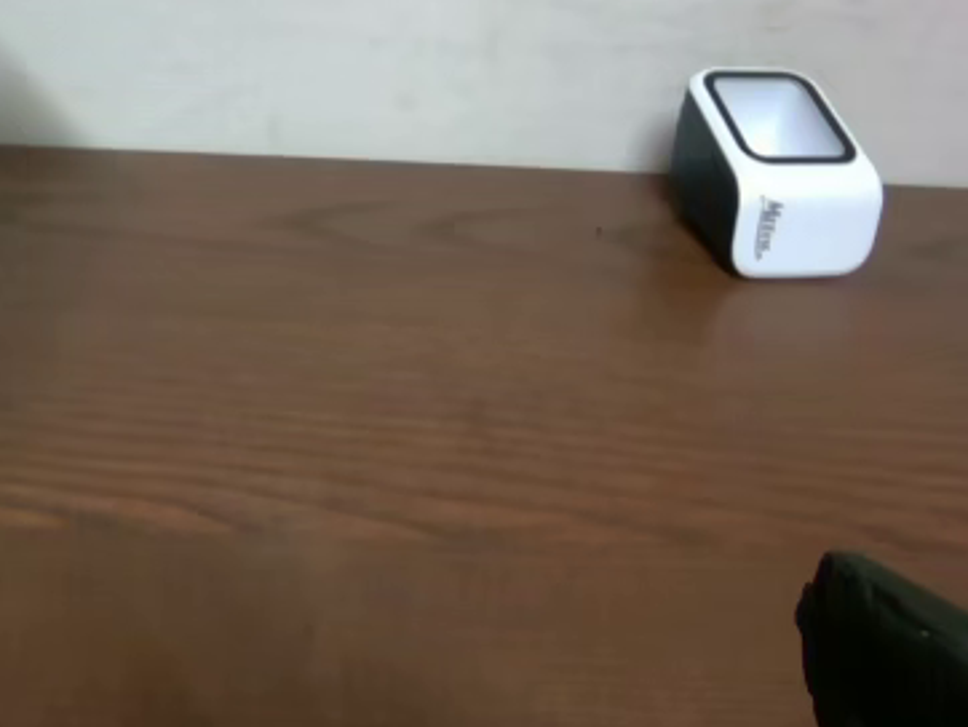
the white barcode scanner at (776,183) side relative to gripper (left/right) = Right.
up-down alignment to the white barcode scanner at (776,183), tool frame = Down by 8.0 cm.
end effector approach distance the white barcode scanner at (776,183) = 38.1 cm.
